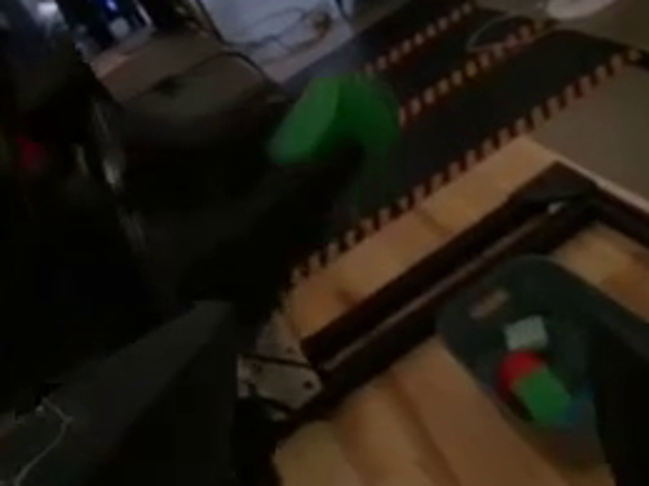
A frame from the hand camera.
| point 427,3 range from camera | 3.64 m |
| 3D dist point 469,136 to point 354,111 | 2.37 m |
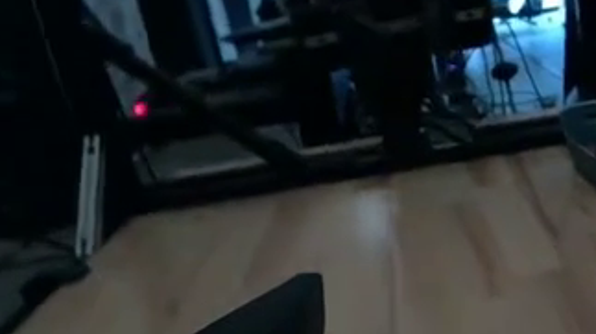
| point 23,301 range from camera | 0.63 m |
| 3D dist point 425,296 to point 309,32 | 0.27 m |
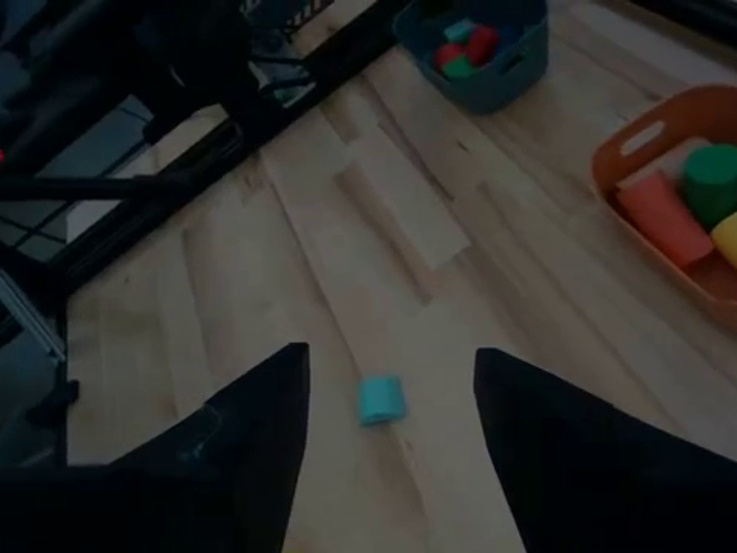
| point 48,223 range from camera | 0.73 m |
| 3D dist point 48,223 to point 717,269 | 0.81 m |
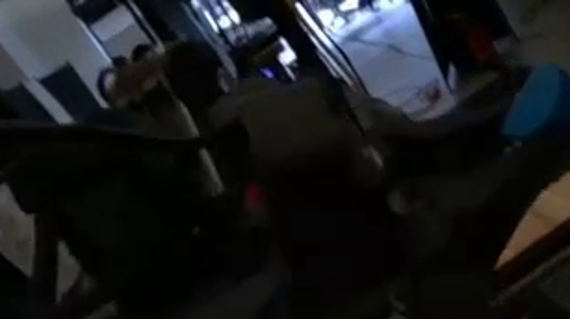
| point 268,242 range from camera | 0.24 m |
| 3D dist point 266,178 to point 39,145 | 0.10 m |
